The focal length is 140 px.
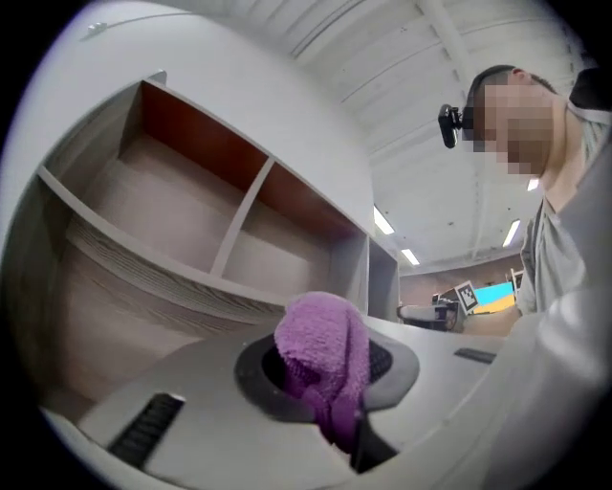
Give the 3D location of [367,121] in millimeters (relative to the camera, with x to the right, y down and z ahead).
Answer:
(715, -1542, 1422)

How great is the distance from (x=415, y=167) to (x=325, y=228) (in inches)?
91.28

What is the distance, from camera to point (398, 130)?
4.634 feet

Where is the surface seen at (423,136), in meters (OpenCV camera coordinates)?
(1.486, -1.419, 1.349)

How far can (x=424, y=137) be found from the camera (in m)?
1.35

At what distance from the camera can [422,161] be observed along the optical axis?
163.3 cm

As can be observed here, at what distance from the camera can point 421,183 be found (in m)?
1.92

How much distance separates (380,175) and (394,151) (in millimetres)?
434

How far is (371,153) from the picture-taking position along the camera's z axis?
69.95 inches

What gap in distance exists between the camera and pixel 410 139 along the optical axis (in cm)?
144.7

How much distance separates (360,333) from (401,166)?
2492 mm

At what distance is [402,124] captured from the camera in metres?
1.33

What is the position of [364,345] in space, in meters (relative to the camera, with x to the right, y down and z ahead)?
(0.030, 0.056, 0.066)

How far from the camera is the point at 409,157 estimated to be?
1.65m

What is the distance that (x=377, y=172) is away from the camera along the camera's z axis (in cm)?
199.8
